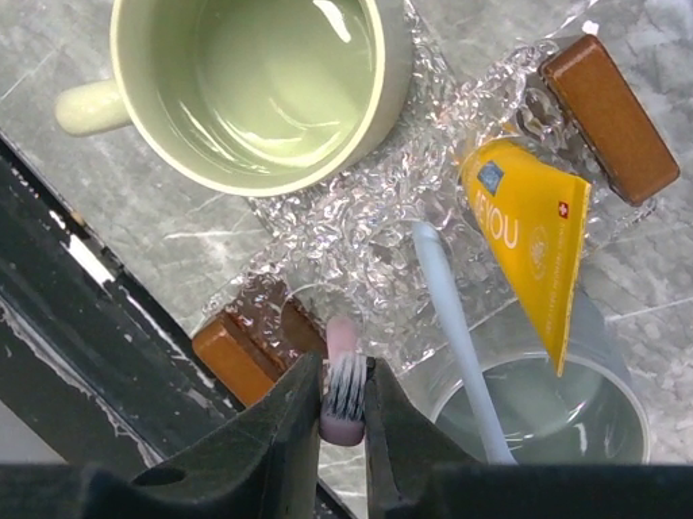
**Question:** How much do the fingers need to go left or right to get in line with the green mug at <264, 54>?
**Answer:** Left by 41 mm

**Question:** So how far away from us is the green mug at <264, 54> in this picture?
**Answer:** 270 mm

